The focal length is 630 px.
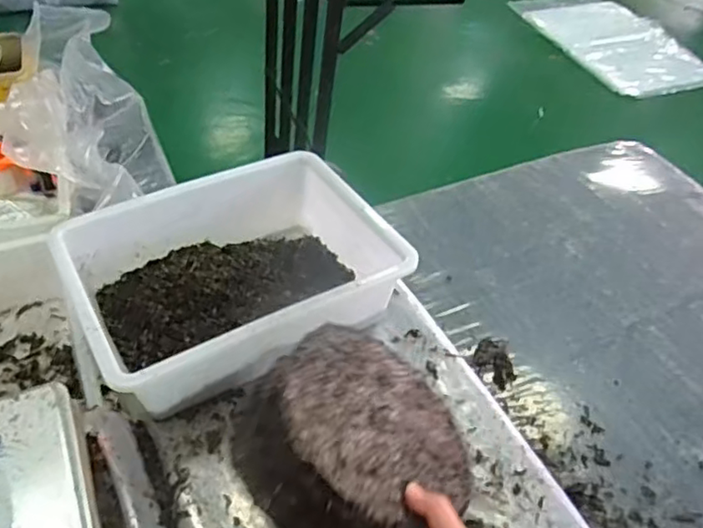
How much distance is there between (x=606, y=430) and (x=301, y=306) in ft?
1.447

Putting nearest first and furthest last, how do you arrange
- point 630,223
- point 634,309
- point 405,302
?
point 405,302, point 634,309, point 630,223

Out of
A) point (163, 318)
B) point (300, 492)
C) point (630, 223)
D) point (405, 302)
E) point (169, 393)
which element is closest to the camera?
point (300, 492)

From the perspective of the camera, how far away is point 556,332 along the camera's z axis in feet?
3.013

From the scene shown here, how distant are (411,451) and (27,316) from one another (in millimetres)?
693

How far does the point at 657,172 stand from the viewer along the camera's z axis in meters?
1.214

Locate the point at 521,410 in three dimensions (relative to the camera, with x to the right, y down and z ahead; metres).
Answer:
(0.221, 0.191, 0.826)

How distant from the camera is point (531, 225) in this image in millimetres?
1073

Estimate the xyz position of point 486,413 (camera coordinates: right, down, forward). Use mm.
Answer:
(152, 168, 712)

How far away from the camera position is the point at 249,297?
781 mm

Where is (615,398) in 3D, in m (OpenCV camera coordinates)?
(0.353, 0.179, 0.847)

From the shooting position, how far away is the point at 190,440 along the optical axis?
0.668 m

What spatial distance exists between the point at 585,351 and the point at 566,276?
0.472 feet

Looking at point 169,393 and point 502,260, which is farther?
point 502,260

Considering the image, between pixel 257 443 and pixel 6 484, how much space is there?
20.9cm

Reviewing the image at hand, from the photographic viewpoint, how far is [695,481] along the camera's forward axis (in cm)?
76.8

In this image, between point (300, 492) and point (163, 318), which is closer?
point (300, 492)

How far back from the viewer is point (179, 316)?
753 mm

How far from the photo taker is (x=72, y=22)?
140.3cm

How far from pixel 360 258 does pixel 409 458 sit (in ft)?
1.127

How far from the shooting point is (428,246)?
3.402 feet

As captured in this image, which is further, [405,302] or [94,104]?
[94,104]

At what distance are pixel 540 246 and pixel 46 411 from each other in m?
0.772
